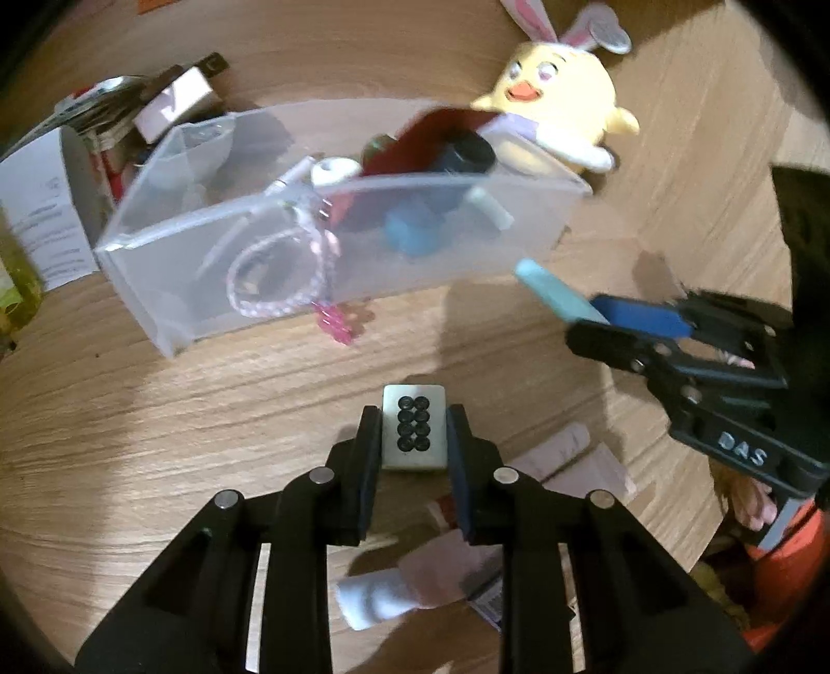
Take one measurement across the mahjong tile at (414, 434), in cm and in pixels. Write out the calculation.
Physical size ~ 3.4 cm
Edges: (414, 384), (414, 471)
Apparent size = 471 - 384 = 87 px
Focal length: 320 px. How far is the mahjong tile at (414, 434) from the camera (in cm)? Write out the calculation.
Depth = focal length * physical size / apparent size = 320 * 3.4 / 87 = 12.5 cm
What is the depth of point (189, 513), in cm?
9.5
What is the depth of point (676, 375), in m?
0.09
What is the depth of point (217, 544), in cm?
4.9
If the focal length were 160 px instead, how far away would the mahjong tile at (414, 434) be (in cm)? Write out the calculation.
Depth = focal length * physical size / apparent size = 160 * 3.4 / 87 = 6.3 cm
